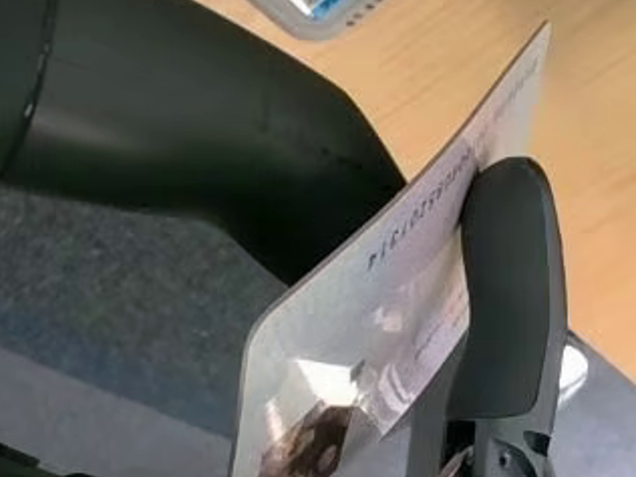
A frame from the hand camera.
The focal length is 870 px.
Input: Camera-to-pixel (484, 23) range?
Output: 29.0 cm
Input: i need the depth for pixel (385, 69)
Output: 30.0 cm
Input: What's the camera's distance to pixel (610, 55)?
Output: 30.3 cm
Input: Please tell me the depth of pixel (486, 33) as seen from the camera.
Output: 29.3 cm
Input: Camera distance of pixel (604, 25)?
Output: 29.4 cm
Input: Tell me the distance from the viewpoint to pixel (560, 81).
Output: 31.0 cm
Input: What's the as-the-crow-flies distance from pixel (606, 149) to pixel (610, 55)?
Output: 4.5 cm
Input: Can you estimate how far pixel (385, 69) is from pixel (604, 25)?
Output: 7.6 cm
